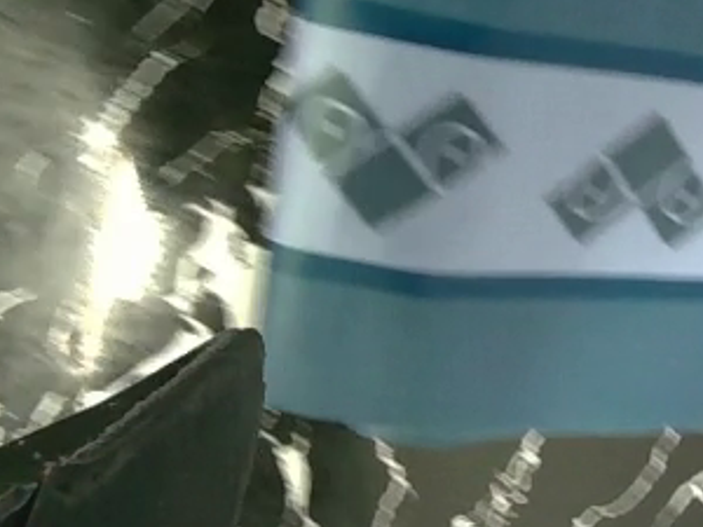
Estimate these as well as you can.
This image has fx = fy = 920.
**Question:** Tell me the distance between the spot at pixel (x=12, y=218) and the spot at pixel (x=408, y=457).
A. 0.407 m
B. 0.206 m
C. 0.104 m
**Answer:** C

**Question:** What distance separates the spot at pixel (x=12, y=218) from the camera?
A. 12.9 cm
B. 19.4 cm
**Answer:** B

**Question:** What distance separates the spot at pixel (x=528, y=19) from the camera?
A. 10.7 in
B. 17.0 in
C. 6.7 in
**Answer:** C

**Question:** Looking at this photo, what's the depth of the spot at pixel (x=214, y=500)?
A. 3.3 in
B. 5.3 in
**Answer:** B

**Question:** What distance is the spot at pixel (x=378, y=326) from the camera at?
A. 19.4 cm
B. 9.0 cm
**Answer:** A

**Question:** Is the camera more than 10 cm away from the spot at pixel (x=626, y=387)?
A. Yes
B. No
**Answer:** A

